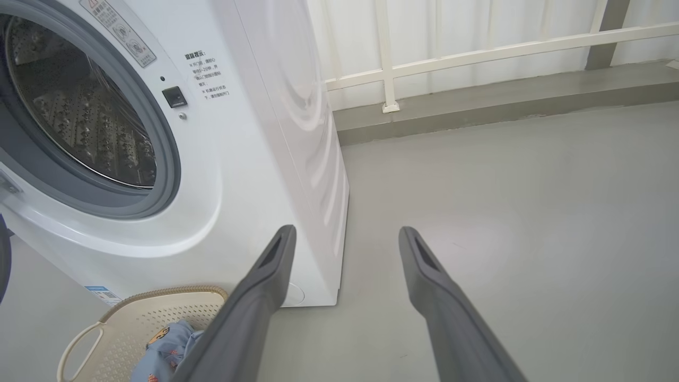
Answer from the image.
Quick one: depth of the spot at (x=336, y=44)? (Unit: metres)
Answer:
1.045 m
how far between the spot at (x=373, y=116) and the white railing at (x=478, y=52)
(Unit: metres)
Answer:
0.451 m
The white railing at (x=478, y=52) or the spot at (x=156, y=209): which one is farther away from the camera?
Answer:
The white railing at (x=478, y=52)
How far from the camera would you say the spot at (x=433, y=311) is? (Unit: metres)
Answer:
0.075 m
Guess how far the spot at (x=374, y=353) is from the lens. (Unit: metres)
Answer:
0.456 m
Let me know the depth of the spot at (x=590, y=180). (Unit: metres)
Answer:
0.651 m
